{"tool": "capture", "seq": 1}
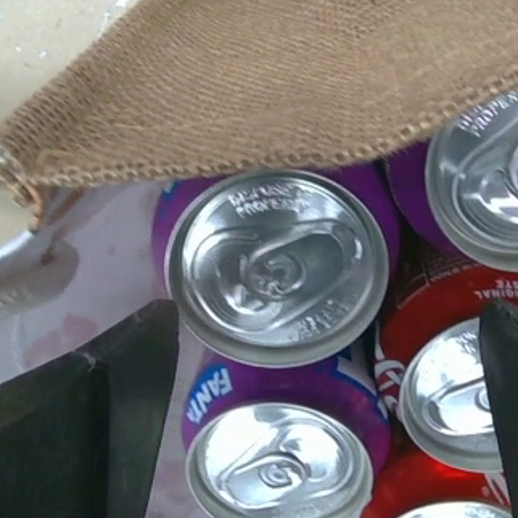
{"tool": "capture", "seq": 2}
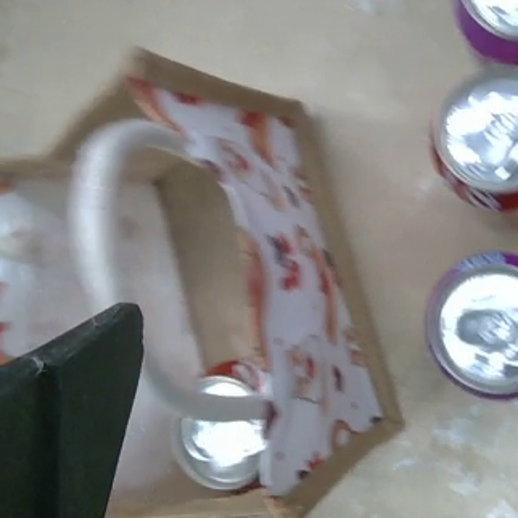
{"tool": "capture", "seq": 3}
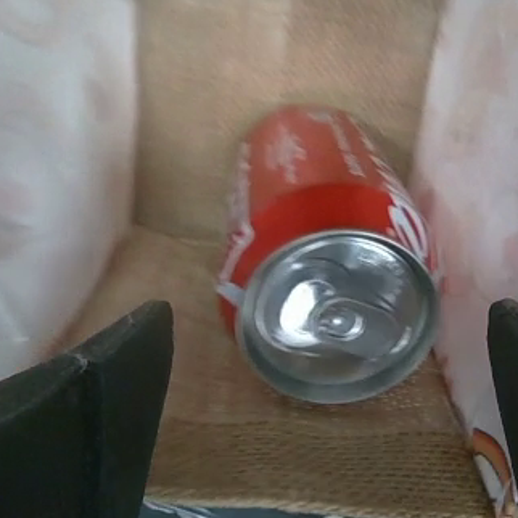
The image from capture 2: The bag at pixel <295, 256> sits seven inches from the gripper's fingertips.
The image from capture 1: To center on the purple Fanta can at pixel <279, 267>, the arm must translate left.
